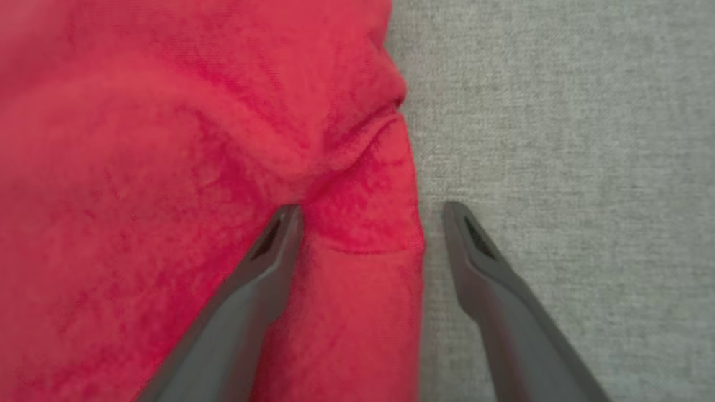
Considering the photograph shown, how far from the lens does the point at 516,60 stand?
105 mm

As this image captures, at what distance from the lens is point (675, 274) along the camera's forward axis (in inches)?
3.55

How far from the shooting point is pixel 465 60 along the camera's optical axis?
10.7 cm

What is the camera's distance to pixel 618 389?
0.088m

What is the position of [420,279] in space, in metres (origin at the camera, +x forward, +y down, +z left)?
(0.097, 0.021, -0.017)

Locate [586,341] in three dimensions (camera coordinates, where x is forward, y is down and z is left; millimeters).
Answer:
(90, 36, -58)

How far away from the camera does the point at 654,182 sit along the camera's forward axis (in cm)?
9.5

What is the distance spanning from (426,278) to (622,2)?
10.6 cm

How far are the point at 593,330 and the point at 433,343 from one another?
1.60 inches

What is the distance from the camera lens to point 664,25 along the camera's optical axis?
0.103 meters

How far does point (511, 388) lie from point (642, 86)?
0.094 m

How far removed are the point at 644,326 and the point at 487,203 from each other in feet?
0.161

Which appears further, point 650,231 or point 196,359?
point 650,231

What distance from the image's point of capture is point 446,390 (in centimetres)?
9.2

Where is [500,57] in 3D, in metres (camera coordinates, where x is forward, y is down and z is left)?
(0.106, -0.044, -0.044)

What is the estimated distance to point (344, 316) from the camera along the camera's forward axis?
0.308 ft

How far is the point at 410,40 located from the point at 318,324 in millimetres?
89

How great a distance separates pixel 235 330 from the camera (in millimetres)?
69

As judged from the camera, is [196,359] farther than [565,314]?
No
